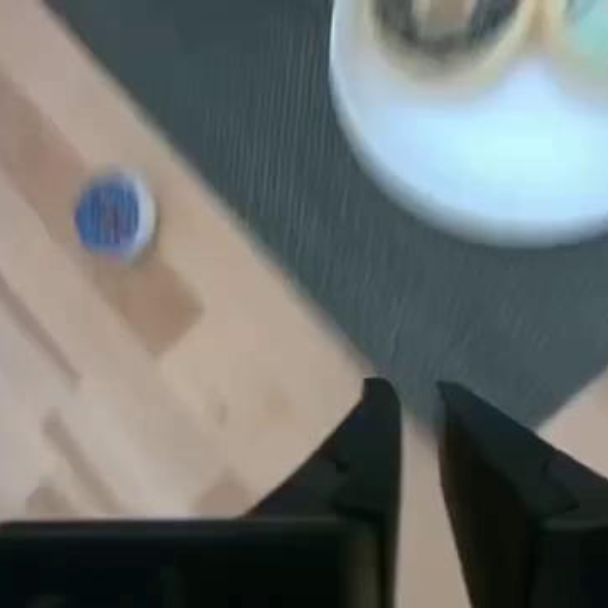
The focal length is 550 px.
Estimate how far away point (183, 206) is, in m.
0.32
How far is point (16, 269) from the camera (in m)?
0.34
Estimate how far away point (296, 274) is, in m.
0.30
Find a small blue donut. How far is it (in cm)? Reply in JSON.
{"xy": [114, 215], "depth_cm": 31.0}
